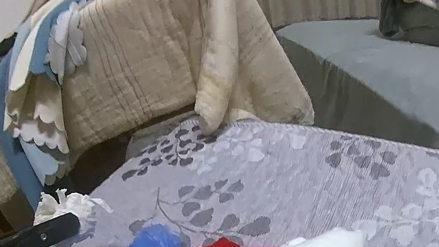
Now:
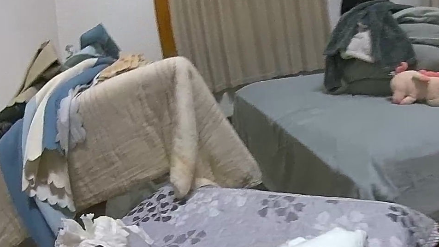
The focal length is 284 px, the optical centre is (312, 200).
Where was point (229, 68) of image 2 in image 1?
[269, 6]
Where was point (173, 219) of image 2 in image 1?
[195, 162]
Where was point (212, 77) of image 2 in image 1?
hidden
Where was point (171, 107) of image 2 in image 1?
[204, 15]
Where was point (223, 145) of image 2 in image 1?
[270, 71]
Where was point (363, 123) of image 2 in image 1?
[435, 69]
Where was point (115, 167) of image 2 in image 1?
[123, 94]
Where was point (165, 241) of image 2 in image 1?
[180, 195]
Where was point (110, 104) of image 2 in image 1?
[122, 13]
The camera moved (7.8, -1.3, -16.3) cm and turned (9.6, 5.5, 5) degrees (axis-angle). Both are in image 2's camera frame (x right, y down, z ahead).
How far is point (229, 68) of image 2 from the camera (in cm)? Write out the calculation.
In image 1: (269, 6)
Lens distortion: too large to triangulate
Depth by eye: about 226.1 cm
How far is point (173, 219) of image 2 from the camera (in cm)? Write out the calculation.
In image 1: (195, 162)
Lens distortion: too large to triangulate
Depth by eye: about 51.5 cm
